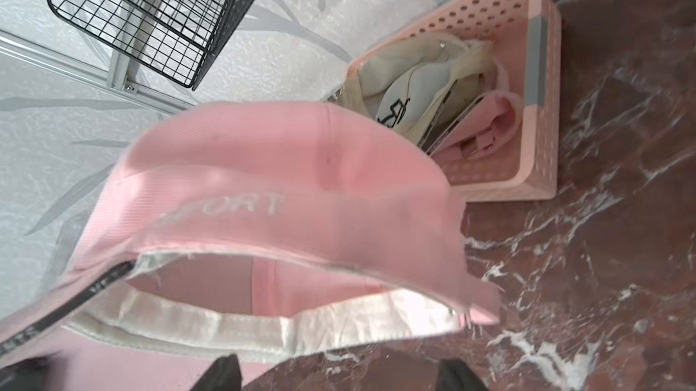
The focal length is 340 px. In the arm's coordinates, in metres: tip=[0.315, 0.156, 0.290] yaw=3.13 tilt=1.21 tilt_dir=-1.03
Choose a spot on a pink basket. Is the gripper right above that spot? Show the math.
Pink basket: pixel (537, 84)
Where the gripper would land: (654, 365)
Gap right in the image ≈ 0.006 m (as if seen from straight overhead; perspective puts the point's pixel left of the landing spot)
Gap up in the image ≈ 0.196 m
Image right, in the arm's axes = (cos(yaw), sin(yaw)) = (cos(3.13), sin(3.13)) = (-1.000, 0.012)
Image up, in the arm's axes = (-sin(yaw), cos(yaw)) = (-0.012, -1.000)
Move = gap right * image right + gap up * image up = 0.006 * (-1.000, 0.012) + 0.196 * (-0.012, -1.000) = (-0.008, -0.196) m
New position = tip + move = (0.315, 0.156) + (-0.008, -0.196) = (0.307, -0.040) m
Length of the move = sqrt((-0.008)^2 + (-0.196)^2) = 0.196 m
Lined up (within 0.02 m)? 0.196 >= 0.02, so no
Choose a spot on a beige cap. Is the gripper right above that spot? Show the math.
Beige cap: pixel (391, 68)
Where the gripper would land: (654, 365)
Gap right in the image ≈ -0.157 m
Gap up in the image ≈ 0.335 m
Image right, in the arm's axes = (cos(yaw), sin(yaw)) = (cos(3.13), sin(3.13)) = (-1.000, 0.012)
Image up, in the arm's axes = (-sin(yaw), cos(yaw)) = (-0.012, -1.000)
Move = gap right * image right + gap up * image up = -0.157 * (-1.000, 0.012) + 0.335 * (-0.012, -1.000) = (0.153, -0.337) m
New position = tip + move = (0.315, 0.156) + (0.153, -0.337) = (0.468, -0.181) m
Length of the move = sqrt(0.153^2 + (-0.337)^2) = 0.370 m
Lined up (within 0.02 m)? 0.370 >= 0.02, so no
